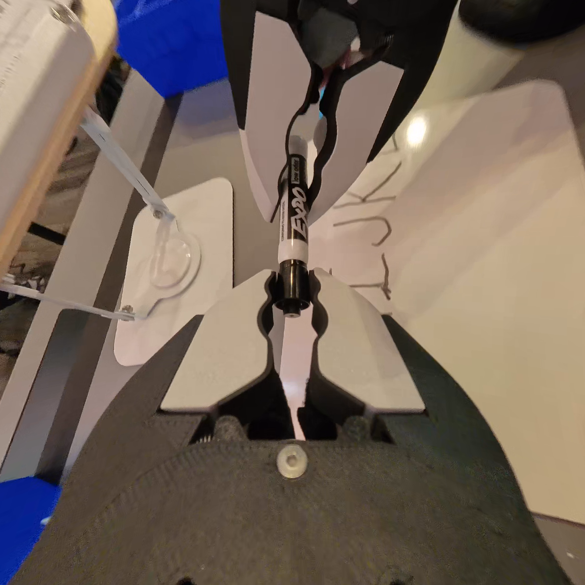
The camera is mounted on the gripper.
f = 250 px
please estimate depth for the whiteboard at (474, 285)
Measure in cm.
Around 18.5 cm.
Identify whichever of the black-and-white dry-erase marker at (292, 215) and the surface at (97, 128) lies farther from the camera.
The surface at (97, 128).
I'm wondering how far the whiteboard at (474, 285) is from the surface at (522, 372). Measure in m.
Around 0.064 m.
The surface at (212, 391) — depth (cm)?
Around 6.6 cm.
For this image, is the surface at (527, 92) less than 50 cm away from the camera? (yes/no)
Yes.
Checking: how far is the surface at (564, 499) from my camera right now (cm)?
Around 13.9 cm.
